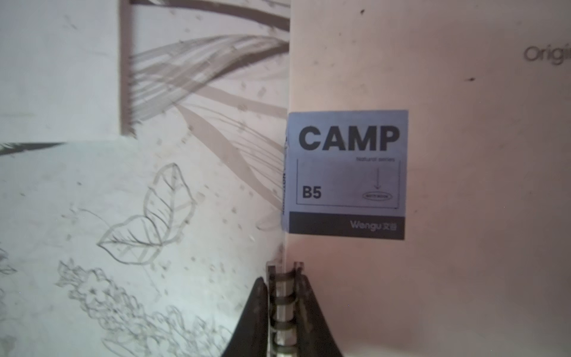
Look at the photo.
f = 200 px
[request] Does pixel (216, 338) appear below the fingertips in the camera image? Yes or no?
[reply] Yes.
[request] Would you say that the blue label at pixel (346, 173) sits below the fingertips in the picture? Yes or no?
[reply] No.
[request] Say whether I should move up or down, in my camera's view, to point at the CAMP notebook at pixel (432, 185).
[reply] Up.
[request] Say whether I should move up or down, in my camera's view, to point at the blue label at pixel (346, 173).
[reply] Up.
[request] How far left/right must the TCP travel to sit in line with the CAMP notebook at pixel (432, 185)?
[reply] Just about 2.7 in to the right.
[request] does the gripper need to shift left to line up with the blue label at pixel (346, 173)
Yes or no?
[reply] no
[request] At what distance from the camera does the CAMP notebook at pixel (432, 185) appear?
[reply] 3.6 in or so.
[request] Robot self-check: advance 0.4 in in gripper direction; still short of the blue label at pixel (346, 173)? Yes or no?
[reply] yes
